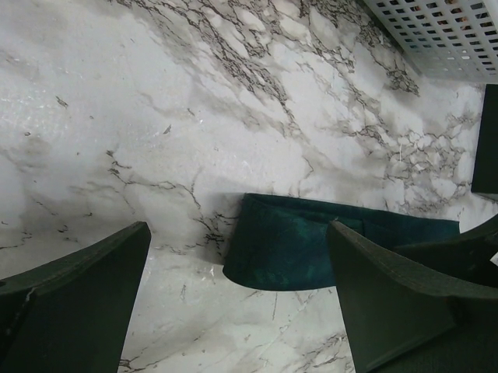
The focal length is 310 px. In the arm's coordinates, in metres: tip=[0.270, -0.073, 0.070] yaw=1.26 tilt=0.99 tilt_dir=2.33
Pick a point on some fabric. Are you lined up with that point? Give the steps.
Fabric: pixel (278, 249)
Spot straight below the gripper: (188, 216)
Offset right in the image ≈ 0.040 m
Offset up in the image ≈ -0.019 m
Image right, in the arm's axes = (cos(yaw), sin(yaw)) = (cos(1.26), sin(1.26)) = (0.306, 0.952)
Image up, in the arm's axes = (-sin(yaw), cos(yaw)) = (-0.952, 0.306)
Move = offset right × image right + offset up × image up = 0.040 × (0.306, 0.952) + (-0.019) × (-0.952, 0.306) = (0.030, 0.032) m
New position = tip + move = (0.270, -0.073) + (0.030, 0.032) = (0.300, -0.041) m
Distance to move = √(0.030² + 0.032²) = 0.044 m
Lined up (within 0.02 m)? 0.044 ≥ 0.02, so no
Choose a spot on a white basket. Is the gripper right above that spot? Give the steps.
White basket: pixel (448, 36)
Spot straight below the gripper: (188, 216)
Offset right in the image ≈ 0.208 m
Offset up in the image ≈ 0.144 m
Image right, in the arm's axes = (cos(yaw), sin(yaw)) = (cos(1.26), sin(1.26)) = (0.306, 0.952)
Image up, in the arm's axes = (-sin(yaw), cos(yaw)) = (-0.952, 0.306)
Move = offset right × image right + offset up × image up = 0.208 × (0.306, 0.952) + 0.144 × (-0.952, 0.306) = (-0.073, 0.242) m
New position = tip + move = (0.270, -0.073) + (-0.073, 0.242) = (0.197, 0.169) m
Distance to move = √((-0.073)² + 0.242²) = 0.253 m
Lined up (within 0.02 m)? 0.253 ≥ 0.02, so no
